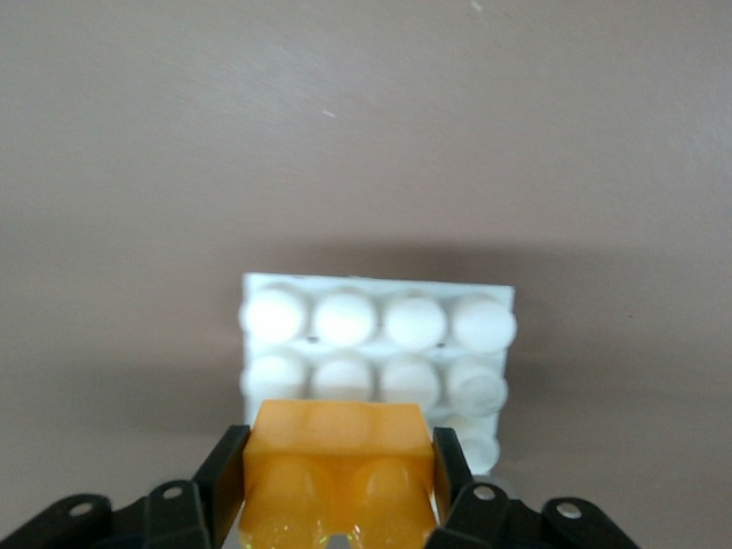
* **the small orange-yellow plastic block at (340,476) observed depth:** 14 cm.
* **the point at (105,170) depth (from camera):** 20 cm.
* **distance from camera to the point at (200,319):** 22 cm.
* **the point at (26,191) to the point at (200,319) dist:** 10 cm.
